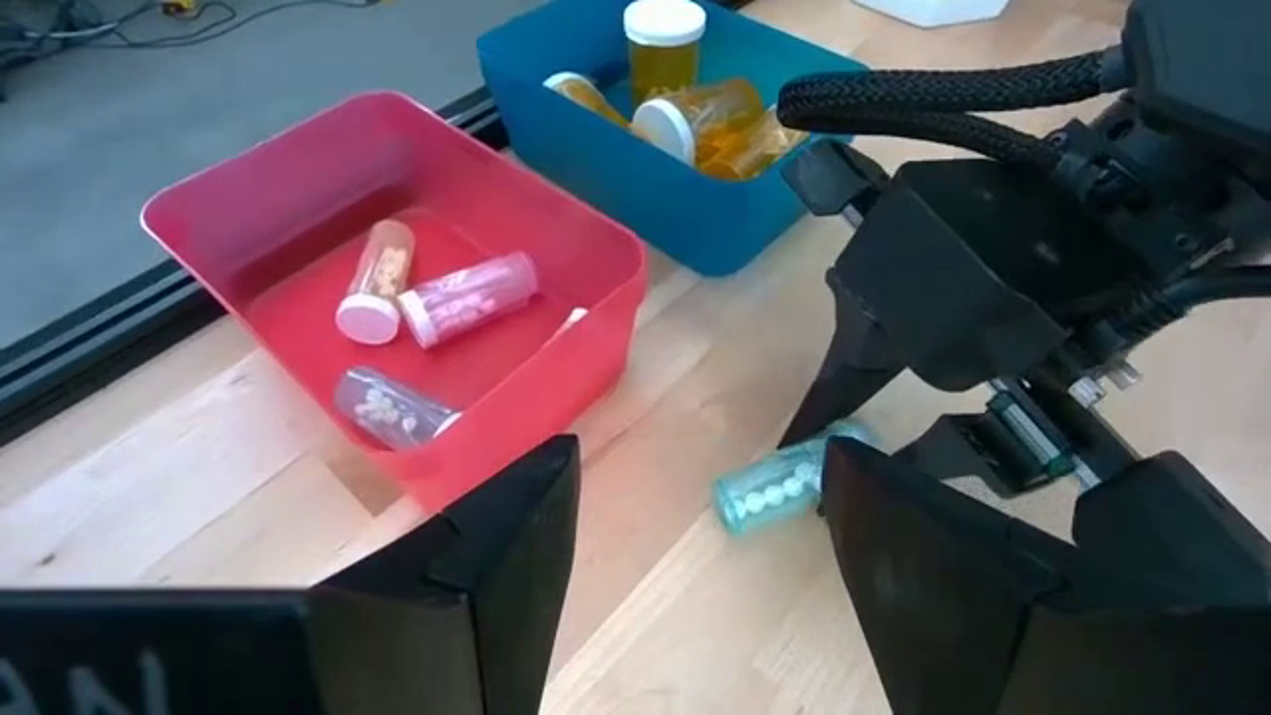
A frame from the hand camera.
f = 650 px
Seen from the wrist camera, is moving the red bin seen at column 219, row 199 toward the white cap seen at column 666, row 30 a move to the right or to the left?
right
Is the red bin seen at column 219, row 199 narrow enough for the jaws at an opening of 8 cm?
no
Direction in the image for moving the red bin seen at column 219, row 199 to the white cap seen at column 666, row 30? Answer up or down.
up
